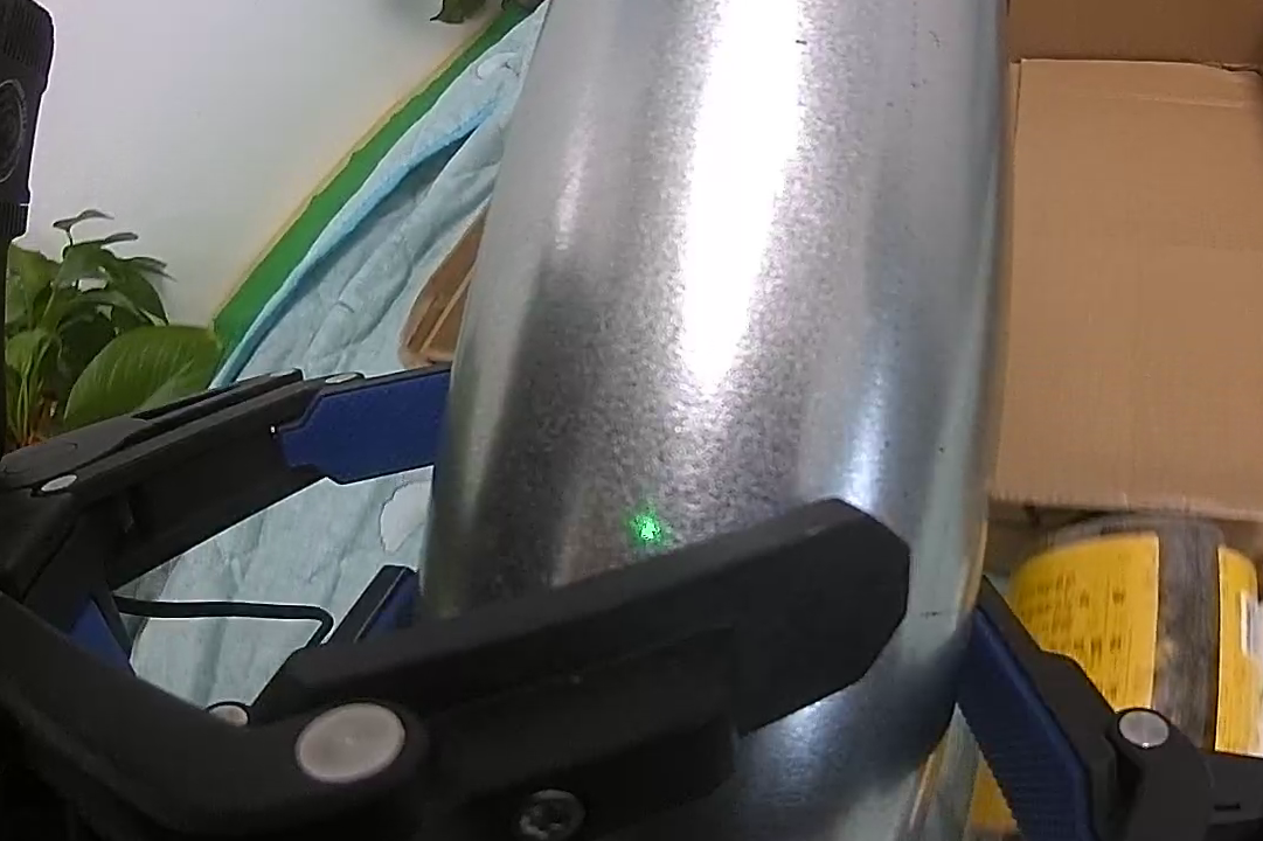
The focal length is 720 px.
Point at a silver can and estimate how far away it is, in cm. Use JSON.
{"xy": [730, 300], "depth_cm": 7.8}
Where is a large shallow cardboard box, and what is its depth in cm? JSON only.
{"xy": [1211, 332], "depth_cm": 24.9}
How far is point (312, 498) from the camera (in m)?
0.408
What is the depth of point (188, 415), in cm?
9.9
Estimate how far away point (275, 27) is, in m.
0.715
